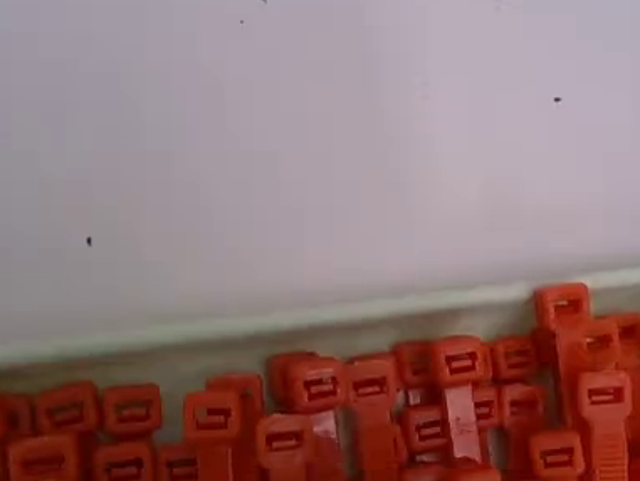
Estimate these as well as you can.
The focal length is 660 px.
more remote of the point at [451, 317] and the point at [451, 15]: the point at [451, 15]
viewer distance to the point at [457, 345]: 11.5 centimetres
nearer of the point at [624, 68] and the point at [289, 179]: the point at [289, 179]
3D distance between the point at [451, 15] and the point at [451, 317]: 7.4 centimetres
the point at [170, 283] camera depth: 12.4 centimetres
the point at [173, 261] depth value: 12.6 centimetres
